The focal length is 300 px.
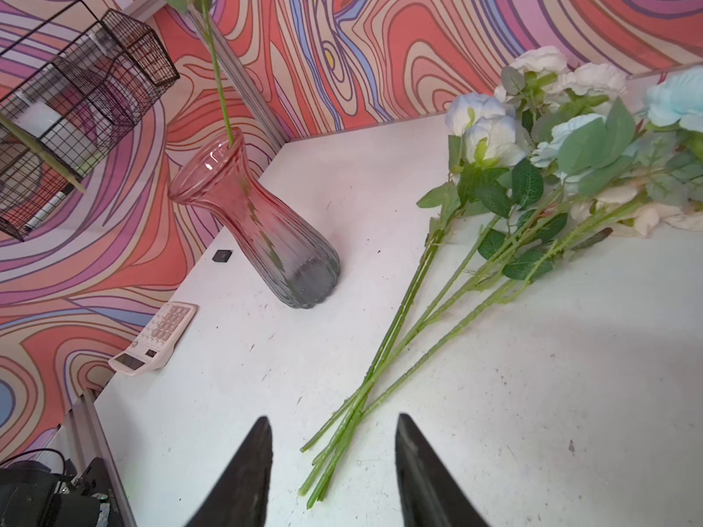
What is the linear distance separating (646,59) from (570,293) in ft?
1.09

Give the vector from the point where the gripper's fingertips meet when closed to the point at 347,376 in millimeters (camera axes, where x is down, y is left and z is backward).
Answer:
(67, -3, -235)

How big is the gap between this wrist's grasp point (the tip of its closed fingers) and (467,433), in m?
0.21

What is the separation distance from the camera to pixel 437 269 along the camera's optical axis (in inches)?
13.96

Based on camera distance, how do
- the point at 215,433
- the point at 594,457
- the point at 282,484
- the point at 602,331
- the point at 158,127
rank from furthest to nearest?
1. the point at 158,127
2. the point at 215,433
3. the point at 282,484
4. the point at 602,331
5. the point at 594,457

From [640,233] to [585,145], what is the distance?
90 millimetres

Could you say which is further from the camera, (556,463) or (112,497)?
(112,497)

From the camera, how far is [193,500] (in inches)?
12.74

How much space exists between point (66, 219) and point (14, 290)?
0.14m

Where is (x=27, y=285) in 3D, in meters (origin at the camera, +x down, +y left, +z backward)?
(0.038, 0.595, -0.491)

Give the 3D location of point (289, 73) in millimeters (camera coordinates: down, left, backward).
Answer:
(-410, 146, -668)

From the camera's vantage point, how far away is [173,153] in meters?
0.65

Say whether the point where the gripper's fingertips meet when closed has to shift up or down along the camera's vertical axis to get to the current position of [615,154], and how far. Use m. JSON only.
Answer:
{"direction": "up", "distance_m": 0.127}

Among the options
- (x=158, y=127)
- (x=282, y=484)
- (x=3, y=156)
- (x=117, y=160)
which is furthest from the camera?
(x=158, y=127)

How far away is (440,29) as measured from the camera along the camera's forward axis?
471 mm

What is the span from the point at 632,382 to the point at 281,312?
0.37 metres

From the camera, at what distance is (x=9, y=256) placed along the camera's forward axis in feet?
1.54

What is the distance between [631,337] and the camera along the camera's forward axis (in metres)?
0.24

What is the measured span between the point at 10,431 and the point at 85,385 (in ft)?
0.40

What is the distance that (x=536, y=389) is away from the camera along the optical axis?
0.25 metres

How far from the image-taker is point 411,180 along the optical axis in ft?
1.53

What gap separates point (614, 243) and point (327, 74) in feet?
1.88

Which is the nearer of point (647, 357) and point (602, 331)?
point (647, 357)

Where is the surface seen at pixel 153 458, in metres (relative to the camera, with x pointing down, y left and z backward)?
(0.253, 0.274, -0.386)

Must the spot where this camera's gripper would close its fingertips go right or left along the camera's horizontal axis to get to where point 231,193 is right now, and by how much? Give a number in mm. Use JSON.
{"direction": "left", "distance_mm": 111}

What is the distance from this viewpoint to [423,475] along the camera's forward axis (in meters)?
0.07
